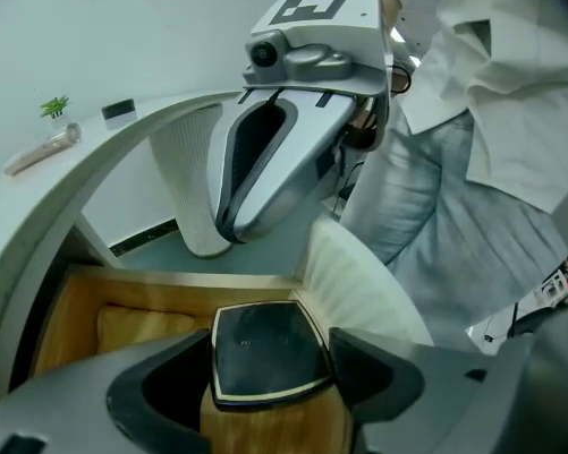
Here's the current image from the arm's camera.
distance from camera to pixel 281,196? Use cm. 9.6
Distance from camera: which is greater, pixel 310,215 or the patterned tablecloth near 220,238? No patterned tablecloth visible
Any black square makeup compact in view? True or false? True
